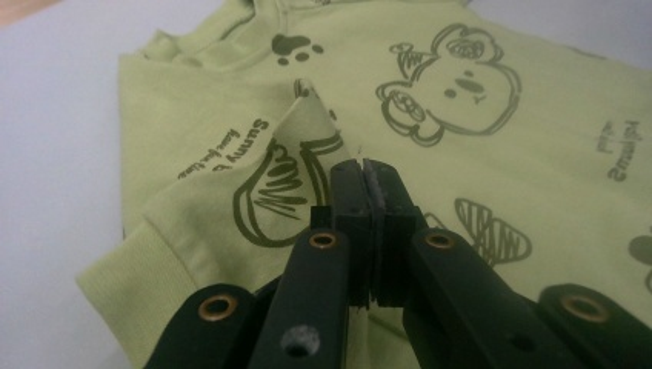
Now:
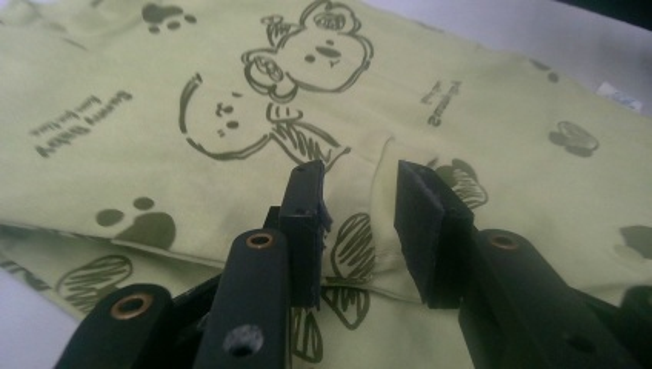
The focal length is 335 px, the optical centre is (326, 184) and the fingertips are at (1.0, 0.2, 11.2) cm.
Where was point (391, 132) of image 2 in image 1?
[561, 188]
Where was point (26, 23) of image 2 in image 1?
[168, 59]
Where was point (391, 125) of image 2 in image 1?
[560, 178]
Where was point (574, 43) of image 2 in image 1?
out of view
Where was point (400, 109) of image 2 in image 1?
[571, 159]
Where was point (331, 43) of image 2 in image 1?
[470, 75]
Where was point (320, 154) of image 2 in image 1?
[479, 213]
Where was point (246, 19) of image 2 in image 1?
[375, 48]
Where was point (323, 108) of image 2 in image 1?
[476, 155]
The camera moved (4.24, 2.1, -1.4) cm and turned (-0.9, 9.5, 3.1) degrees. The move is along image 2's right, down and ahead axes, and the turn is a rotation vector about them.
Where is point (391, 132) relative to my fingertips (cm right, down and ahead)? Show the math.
Same point in image 1: (561, 188)
Lens distortion: small
With the camera's turn undone = (561, 188) rotated by (0.9, -9.5, -3.1) degrees = (486, 172)
Shift in x = 486 − 391 = 95 px
Pixels from centre = 486 − 326 = 160 px
Depth = (focal length × move right − pixels from centre × move ahead) / shift = (335 × 4.24 − 160 × (-1.4)) / 95 = (1420.4 − (-224)) / 95 = 1644.4 / 95 = 17.3 cm
Right of the camera = (x − centre x) × depth / focal length = (391 − 326) × 17.3 / 335 = 3.4 cm
Down from the camera = (y − centre y) × depth / focal length = (132 − 184) × 17.3 / 335 = -2.7 cm
Offset = (right, down, depth) − fingertips = (3.4, -2.7, 17.3) − (1.0, 0.2, 11.2) = (2.4, -2.9, 6.1) cm
If I closed now, would that point be between the fingertips? no
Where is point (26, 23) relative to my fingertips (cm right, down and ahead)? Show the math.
Same point in image 1: (168, 59)
Lens distortion: small
With the camera's turn undone = (168, 59) rotated by (0.9, -9.5, -3.1) degrees = (85, 51)
Shift in x = 85 − 26 = 59 px
Pixels from centre = 85 − 326 = -241 px
Depth = (focal length × move right − pixels from centre × move ahead) / shift = (335 × 4.24 − (-241) × (-1.4)) / 59 = (1420.4 − 337.4) / 59 = 1083 / 59 = 18.4 cm
Right of the camera ≈ -16.6 cm
Down from the camera ≈ -8.9 cm
Offset = (right, down, depth) − fingertips = (-16.6, -8.9, 18.4) − (1.0, 0.2, 11.2) = (-17.6, -9.1, 7.2) cm
If I closed now, would that point be between the fingertips? no
